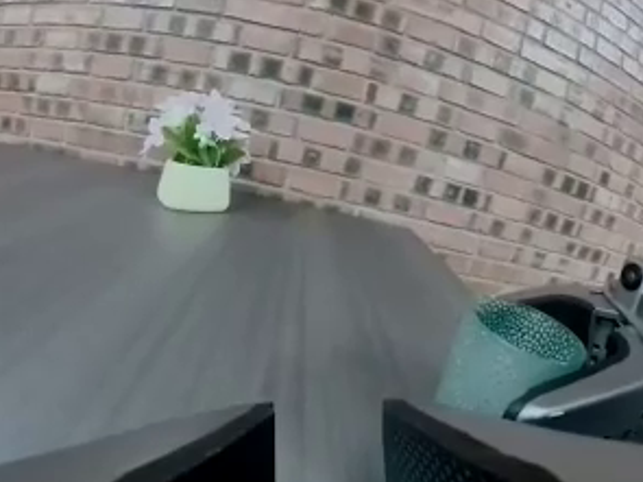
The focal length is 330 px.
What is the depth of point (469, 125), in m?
0.760
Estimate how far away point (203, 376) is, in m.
0.209
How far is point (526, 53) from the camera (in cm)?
71.1
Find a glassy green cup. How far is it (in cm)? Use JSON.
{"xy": [511, 350], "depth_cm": 14.6}
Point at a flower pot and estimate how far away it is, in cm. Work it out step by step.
Location: (186, 186)
Edge pixels: (160, 183), (229, 194)
Apparent size = sqrt((229 - 160)**2 + (194 - 183)**2) = 70 px
True size ~ 11.7 cm
Depth = focal length * true size / apparent size = 330 * 11.7 / 70 = 55.2 cm
